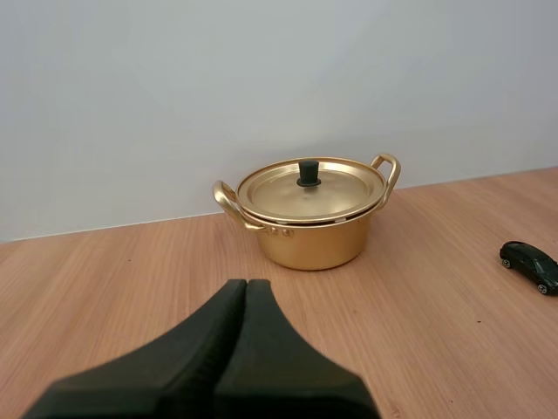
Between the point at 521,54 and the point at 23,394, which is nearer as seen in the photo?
the point at 23,394

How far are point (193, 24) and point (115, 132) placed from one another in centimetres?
16.8

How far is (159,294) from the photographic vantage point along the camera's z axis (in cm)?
35.7

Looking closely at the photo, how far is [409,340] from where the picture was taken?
0.279 metres

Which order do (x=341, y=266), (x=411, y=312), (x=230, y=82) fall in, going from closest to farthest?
(x=411, y=312) < (x=341, y=266) < (x=230, y=82)

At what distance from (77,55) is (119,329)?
312mm

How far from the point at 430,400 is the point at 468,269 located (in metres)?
0.164

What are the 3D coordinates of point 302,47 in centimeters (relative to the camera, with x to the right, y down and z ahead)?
(2.2, -20.1, 42.1)

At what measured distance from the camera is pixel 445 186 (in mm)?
527

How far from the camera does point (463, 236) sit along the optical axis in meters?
0.406

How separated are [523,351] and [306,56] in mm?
380

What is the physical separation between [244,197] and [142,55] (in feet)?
0.694

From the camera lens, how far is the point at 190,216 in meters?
0.508

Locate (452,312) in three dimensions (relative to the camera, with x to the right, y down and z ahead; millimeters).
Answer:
(151, 93, 302)

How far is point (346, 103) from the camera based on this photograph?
1.517ft

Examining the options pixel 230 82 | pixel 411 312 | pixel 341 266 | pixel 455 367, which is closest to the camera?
pixel 455 367

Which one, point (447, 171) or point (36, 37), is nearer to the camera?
point (36, 37)

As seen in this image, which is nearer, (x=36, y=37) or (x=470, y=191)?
(x=36, y=37)

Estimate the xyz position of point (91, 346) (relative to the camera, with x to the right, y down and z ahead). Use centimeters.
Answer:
(-17.3, 12.4, 30.1)

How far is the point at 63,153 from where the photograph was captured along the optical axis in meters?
0.439

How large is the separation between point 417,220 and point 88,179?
1.465ft

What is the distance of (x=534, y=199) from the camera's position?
470 mm

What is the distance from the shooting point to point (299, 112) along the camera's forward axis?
459 mm
